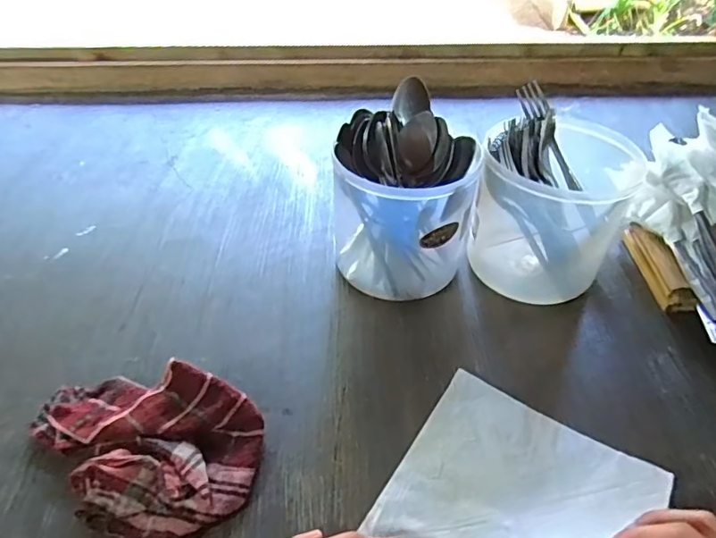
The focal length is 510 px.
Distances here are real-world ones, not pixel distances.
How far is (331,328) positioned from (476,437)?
0.166 metres

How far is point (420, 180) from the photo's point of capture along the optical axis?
52.6 centimetres

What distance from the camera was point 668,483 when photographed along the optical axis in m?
0.373

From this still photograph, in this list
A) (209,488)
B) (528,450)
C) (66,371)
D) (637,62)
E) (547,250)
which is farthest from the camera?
(637,62)

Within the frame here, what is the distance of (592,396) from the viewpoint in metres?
0.440

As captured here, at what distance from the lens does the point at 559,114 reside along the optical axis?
851 millimetres

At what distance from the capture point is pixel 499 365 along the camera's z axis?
462 millimetres

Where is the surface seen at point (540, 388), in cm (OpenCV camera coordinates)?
(15.8, 10.3, 44.6)

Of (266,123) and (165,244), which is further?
(266,123)

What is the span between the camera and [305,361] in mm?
466

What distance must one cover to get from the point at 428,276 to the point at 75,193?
472 millimetres

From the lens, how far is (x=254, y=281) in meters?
0.544

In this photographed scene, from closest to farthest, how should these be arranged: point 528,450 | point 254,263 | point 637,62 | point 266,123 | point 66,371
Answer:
point 528,450, point 66,371, point 254,263, point 266,123, point 637,62

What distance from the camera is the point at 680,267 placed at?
505 millimetres

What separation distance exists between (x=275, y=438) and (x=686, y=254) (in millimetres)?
432

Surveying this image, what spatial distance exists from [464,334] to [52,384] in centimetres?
37.2

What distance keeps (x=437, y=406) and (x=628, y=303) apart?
24.6cm

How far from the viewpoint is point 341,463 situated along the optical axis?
1.294 ft

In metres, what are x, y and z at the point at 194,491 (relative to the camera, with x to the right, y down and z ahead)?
(-0.113, 0.153, 0.354)

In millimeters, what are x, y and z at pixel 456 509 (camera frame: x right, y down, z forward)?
(71, 173, 370)

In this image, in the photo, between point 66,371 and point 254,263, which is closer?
point 66,371

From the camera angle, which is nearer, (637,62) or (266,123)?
(266,123)

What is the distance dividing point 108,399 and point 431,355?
275 millimetres
